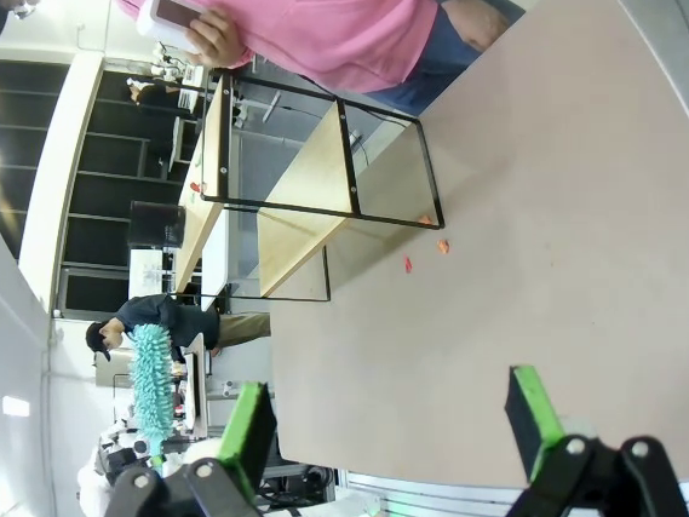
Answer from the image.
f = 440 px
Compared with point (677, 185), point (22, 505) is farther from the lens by two hundred thirty-one centimetres.
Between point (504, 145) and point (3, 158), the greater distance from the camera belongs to point (3, 158).
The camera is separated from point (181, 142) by four hundred forty-two centimetres.
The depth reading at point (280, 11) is fifty-nine centimetres.
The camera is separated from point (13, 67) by three hundred seventy-one centimetres.
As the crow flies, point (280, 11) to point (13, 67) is five hundred seventeen centimetres.
